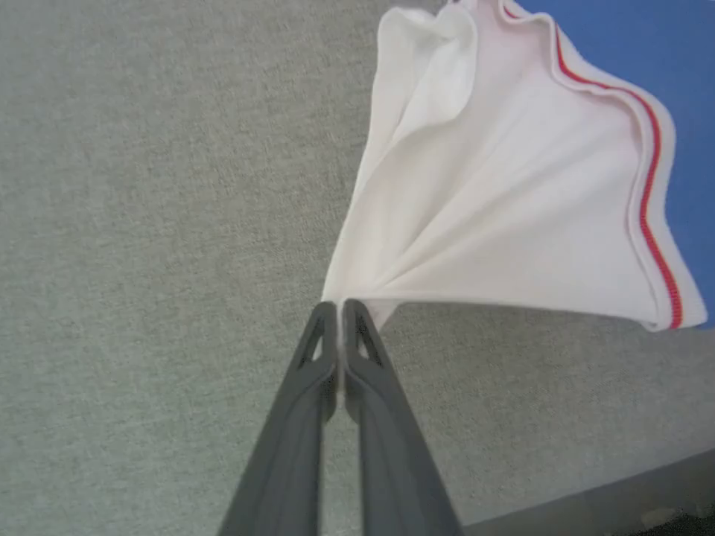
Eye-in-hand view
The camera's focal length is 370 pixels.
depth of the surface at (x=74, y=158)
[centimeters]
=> 15.3 cm
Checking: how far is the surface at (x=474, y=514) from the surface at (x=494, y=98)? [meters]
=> 0.169 m
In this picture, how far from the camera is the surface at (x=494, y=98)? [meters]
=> 0.150 m
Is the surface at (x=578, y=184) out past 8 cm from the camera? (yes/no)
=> yes
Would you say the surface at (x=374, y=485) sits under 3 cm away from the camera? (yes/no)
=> no
